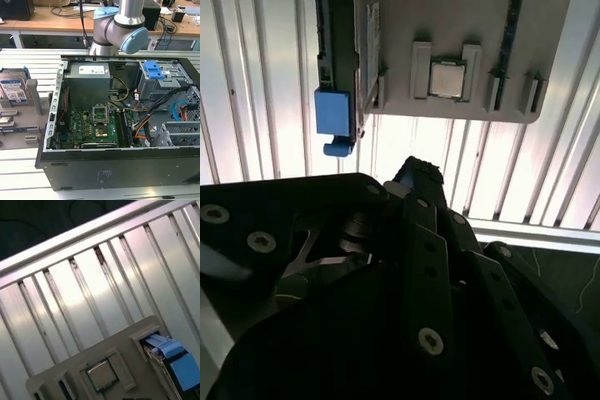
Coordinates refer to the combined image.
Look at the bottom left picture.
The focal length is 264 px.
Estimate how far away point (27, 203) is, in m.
1.194
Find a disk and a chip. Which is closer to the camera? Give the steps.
Disk: pixel (178, 365), depth ~ 22.0 cm
Chip: pixel (102, 375), depth ~ 35.8 cm
Compare the depths: 22.0 < 35.8
Answer: disk
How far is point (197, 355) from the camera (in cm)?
38.0
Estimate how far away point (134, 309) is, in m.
0.380
